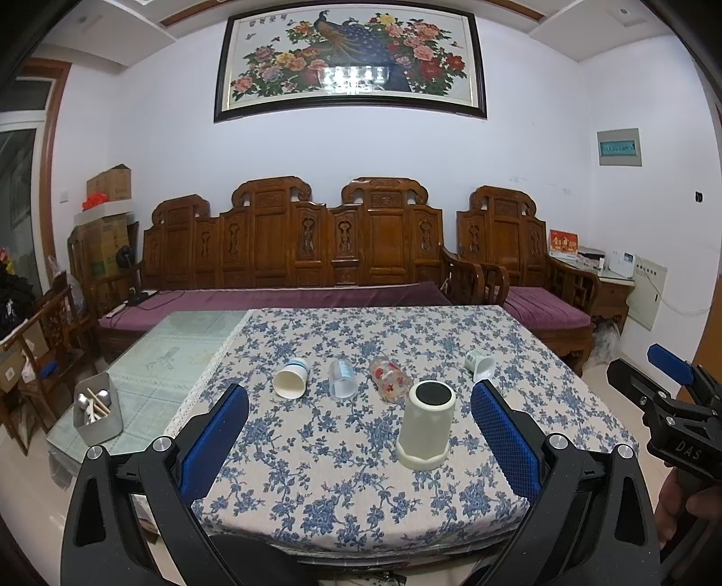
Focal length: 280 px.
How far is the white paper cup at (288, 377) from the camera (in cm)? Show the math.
Actual size: about 7.1 cm
Opposite edges: (274, 374), (307, 382)
Apparent size = sqrt((307 - 274)^2 + (382 - 374)^2) = 34 px
Depth = focal length * actual size / apparent size = 280 * 7.1 / 34 = 58.5 cm
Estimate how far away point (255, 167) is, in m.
1.523
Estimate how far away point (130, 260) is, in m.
1.381
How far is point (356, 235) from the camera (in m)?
1.617
